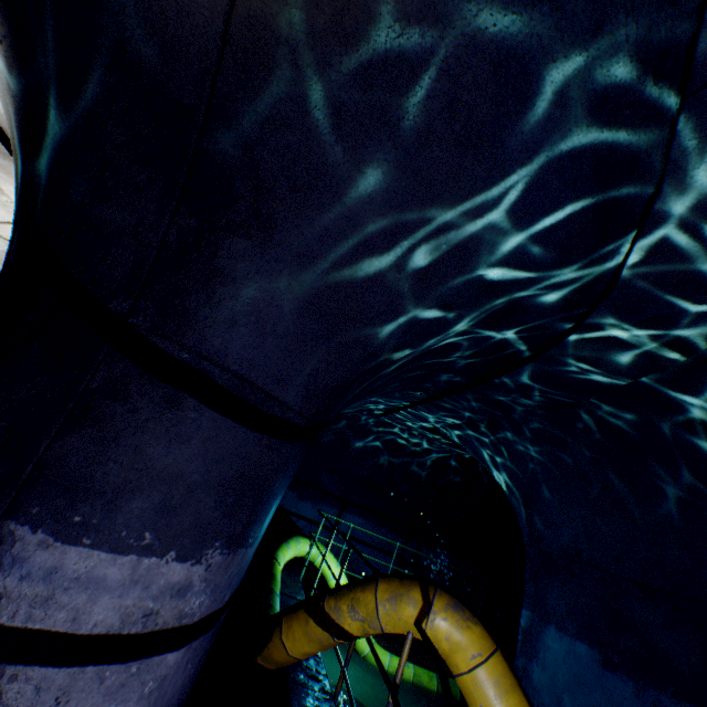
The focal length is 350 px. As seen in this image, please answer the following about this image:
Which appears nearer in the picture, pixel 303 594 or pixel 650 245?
pixel 650 245

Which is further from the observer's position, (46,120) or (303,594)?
(303,594)

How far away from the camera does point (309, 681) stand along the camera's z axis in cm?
376

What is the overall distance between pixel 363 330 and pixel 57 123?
1897 millimetres

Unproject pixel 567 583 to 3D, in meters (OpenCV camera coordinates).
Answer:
(3.16, 3.40, 5.22)

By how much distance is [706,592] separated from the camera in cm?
362

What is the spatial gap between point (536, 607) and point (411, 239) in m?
6.39

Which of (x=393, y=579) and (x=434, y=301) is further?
(x=393, y=579)

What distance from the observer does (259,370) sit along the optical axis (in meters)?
1.99

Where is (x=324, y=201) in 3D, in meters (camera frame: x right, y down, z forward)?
(-0.15, -0.75, 1.75)

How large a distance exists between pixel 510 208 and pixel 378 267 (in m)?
0.79

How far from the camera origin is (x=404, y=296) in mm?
2287

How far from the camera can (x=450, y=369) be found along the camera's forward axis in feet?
14.6

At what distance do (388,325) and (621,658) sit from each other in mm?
5164

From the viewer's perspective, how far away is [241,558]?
2328mm

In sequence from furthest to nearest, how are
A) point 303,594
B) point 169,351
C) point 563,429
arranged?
point 303,594 → point 563,429 → point 169,351

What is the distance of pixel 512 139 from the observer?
1.68 meters

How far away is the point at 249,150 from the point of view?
5.30 feet

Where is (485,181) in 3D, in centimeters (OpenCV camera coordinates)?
(68, -89, 183)

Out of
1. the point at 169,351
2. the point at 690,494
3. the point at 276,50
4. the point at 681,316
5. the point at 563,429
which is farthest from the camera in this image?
the point at 563,429

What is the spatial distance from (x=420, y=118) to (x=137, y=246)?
57.1 inches

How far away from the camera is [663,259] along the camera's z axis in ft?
6.71

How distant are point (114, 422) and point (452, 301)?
6.98 ft
